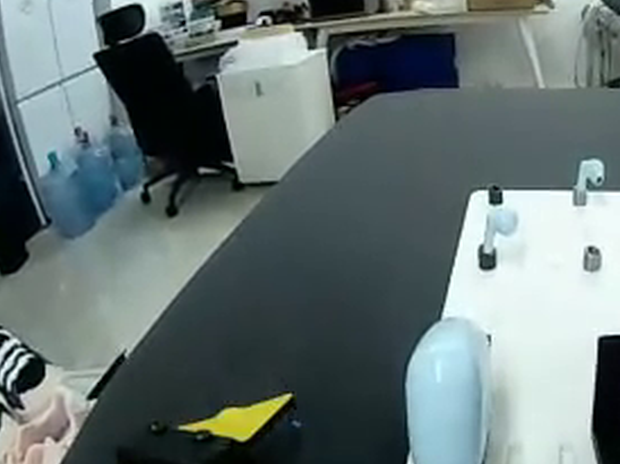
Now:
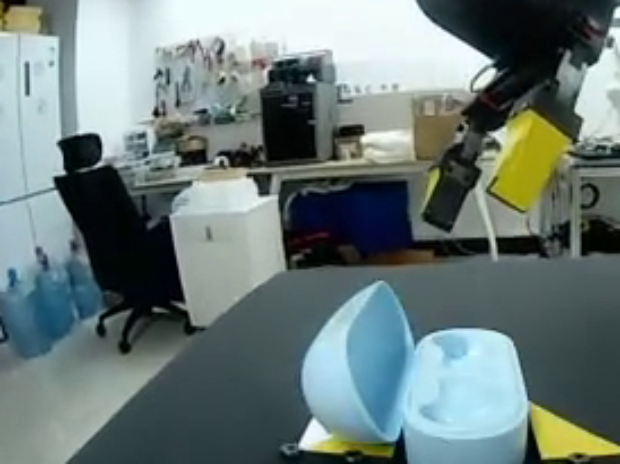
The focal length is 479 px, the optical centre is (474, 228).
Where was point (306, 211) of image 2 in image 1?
[352, 64]
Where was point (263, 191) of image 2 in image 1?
[311, 44]
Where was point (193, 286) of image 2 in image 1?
[242, 142]
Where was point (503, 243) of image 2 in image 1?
hidden
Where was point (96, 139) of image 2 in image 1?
[137, 8]
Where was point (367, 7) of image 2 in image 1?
out of view
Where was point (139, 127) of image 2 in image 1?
out of view
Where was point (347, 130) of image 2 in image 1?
out of view
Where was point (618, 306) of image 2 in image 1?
out of view
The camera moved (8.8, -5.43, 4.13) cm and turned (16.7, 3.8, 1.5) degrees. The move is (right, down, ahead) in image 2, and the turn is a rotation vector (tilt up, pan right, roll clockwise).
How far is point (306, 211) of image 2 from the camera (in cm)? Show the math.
In image 1: (352, 64)
Lens distortion: too large to triangulate
Estimated depth ~ 278.5 cm
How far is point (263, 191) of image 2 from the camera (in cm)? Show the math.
In image 1: (311, 44)
Lens distortion: too large to triangulate
Estimated depth ~ 267.6 cm
